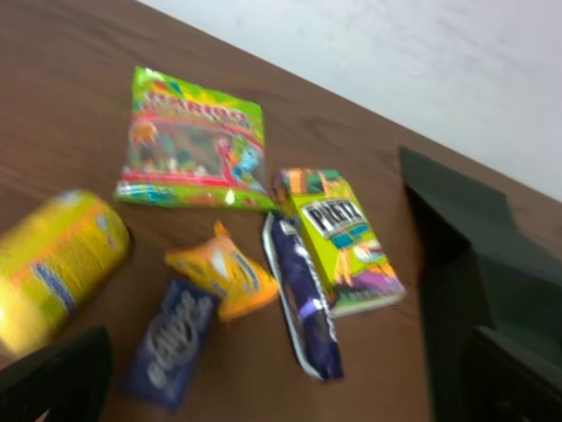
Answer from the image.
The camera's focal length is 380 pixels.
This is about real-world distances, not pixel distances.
The vector from the spot at pixel x=108, y=21 to the spot at pixel x=321, y=145 has a length of 0.299 m.
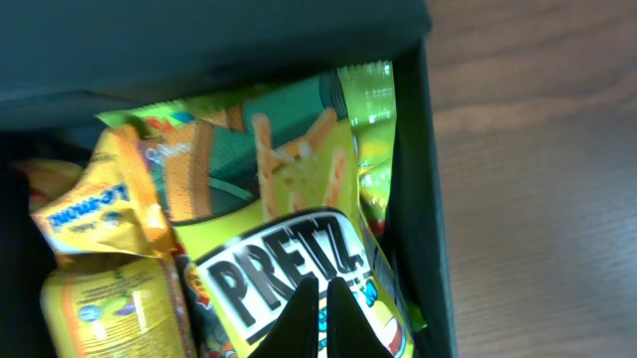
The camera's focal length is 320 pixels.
The vector from the spot at pixel x=277, y=211 to the spot at pixel x=613, y=96 has a length of 0.230 m.
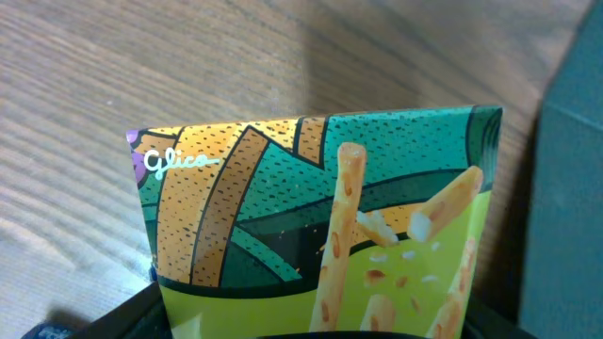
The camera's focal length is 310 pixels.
The vector from the spot at pixel x=451, y=314 to the spot at pixel x=575, y=183 has a length of 0.174 m.
